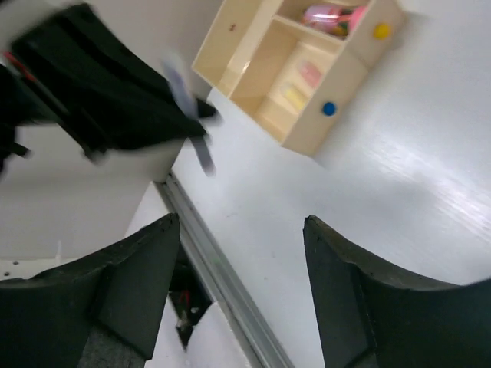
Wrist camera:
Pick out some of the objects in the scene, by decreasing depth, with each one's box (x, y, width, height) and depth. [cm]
- beige wooden box: [193, 0, 212, 156]; 60.6 cm
- pink bottle: [298, 61, 24, 27]; 48.7 cm
- pink bottle: [302, 4, 64, 33]; 41.7 cm

